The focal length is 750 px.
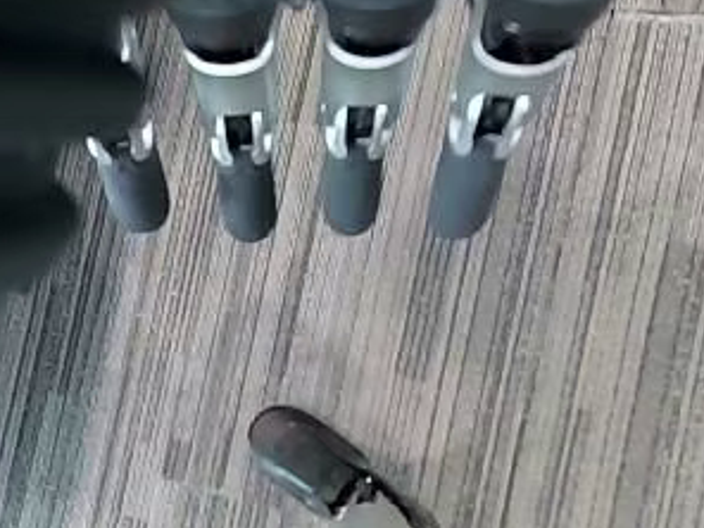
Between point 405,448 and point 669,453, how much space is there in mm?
191

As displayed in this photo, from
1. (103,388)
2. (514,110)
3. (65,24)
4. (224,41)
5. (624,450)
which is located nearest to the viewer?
(65,24)

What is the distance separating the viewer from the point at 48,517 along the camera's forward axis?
2.136 ft

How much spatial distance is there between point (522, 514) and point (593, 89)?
1.108ft

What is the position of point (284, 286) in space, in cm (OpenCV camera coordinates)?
(-6.0, 2.0, 65.6)

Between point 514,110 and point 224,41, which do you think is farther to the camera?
point 514,110

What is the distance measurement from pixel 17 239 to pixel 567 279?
58.7 centimetres

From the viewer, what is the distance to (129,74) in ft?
0.235

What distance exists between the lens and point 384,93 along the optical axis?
0.148m

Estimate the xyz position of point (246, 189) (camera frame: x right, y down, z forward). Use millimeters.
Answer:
(-23, -16, 162)

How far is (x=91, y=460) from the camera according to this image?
65.5cm

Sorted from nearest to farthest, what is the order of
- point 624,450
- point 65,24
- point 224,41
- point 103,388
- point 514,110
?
point 65,24
point 224,41
point 514,110
point 624,450
point 103,388

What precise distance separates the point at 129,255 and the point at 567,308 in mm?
382

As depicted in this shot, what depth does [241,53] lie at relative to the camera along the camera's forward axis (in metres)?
0.129

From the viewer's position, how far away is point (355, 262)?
0.650 metres

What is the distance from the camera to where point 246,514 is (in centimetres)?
62.5

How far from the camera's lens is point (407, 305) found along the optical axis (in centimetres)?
63.7

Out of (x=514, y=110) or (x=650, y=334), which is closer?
(x=514, y=110)

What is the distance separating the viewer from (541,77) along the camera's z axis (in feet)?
0.443

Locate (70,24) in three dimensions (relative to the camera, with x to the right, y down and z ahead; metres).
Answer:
(-0.023, -0.019, 0.061)

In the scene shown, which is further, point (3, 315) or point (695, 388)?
point (3, 315)

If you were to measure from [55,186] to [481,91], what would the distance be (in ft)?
0.284

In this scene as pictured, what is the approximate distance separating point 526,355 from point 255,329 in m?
0.225
